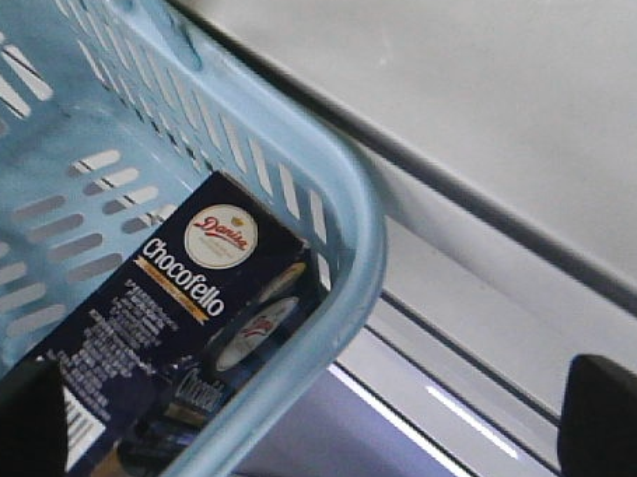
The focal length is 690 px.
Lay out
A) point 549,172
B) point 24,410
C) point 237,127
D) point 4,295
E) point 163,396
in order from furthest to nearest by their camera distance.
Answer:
point 4,295
point 237,127
point 549,172
point 163,396
point 24,410

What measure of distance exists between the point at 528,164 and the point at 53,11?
25.6 centimetres

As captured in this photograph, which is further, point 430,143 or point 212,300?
point 430,143

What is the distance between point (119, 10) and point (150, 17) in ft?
0.124

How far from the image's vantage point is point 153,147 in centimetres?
39.2

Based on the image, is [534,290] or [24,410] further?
[534,290]

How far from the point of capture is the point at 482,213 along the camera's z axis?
22.6 cm

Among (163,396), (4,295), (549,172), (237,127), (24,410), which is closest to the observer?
(24,410)

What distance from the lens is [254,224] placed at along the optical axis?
22.0 cm

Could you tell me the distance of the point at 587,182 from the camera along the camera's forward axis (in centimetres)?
21.9

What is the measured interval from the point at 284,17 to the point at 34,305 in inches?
8.49

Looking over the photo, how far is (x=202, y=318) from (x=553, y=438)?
30.0 centimetres

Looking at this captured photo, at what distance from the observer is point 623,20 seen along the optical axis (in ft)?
0.776

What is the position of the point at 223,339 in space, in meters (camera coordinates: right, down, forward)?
(-0.029, 0.031, 0.210)

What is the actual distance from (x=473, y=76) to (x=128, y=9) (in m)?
0.140

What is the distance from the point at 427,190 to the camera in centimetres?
23.2

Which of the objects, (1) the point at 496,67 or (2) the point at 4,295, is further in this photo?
(2) the point at 4,295

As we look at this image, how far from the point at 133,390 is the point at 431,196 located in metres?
0.114

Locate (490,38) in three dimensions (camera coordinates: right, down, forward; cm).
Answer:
(6.1, -7.1, 24.3)

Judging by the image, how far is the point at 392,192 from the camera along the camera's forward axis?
245 mm

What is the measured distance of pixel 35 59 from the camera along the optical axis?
1.248 ft

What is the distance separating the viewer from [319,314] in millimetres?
213

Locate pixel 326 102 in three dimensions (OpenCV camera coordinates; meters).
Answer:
(0.003, -0.049, 0.247)
